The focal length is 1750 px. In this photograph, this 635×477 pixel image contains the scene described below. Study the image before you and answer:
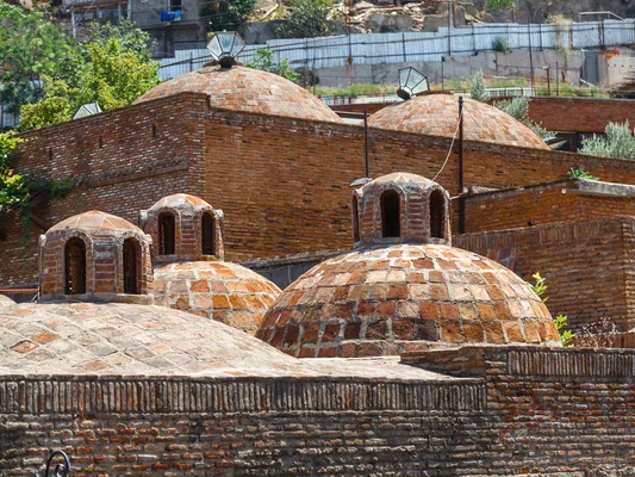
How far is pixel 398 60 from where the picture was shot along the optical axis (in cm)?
5420

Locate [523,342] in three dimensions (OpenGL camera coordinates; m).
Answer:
(2.00, -1.01, -17.00)

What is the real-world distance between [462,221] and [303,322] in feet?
34.1

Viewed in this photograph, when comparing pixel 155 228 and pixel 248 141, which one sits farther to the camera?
pixel 248 141

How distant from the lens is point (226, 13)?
198 feet

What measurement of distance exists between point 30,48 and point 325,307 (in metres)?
39.7

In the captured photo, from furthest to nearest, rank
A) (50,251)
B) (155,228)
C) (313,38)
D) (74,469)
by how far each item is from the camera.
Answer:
(313,38), (155,228), (50,251), (74,469)

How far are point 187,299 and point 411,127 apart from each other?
10.7 meters

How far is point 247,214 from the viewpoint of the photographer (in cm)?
2593

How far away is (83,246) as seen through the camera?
625 inches

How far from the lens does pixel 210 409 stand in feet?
41.0

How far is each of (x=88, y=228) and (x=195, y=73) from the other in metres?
13.4

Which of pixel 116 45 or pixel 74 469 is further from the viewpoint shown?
pixel 116 45

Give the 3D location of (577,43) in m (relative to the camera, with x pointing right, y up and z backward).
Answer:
(8.50, 6.37, -57.35)

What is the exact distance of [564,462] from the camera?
603 inches

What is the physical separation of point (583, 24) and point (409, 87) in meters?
26.3

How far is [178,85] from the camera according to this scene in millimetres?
28453

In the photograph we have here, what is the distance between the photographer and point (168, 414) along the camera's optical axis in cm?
1224

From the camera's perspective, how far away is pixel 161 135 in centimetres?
2602

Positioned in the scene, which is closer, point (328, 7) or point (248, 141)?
point (248, 141)

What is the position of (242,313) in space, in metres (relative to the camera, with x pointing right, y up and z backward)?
(-0.87, -0.86, -20.37)

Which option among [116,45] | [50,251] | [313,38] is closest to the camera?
[50,251]

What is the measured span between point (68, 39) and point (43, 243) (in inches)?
1721
